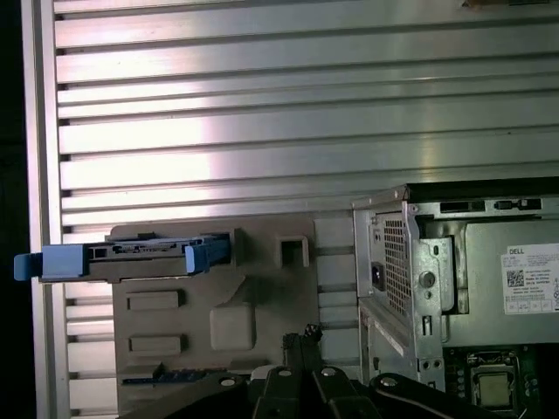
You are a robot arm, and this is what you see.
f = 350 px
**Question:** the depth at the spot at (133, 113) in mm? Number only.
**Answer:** 377

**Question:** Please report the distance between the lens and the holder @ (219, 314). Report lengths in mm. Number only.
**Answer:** 226

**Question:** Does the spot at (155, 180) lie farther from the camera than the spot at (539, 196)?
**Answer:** Yep

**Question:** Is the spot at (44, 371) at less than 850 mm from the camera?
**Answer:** Yep

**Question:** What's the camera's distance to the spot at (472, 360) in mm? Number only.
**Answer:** 344

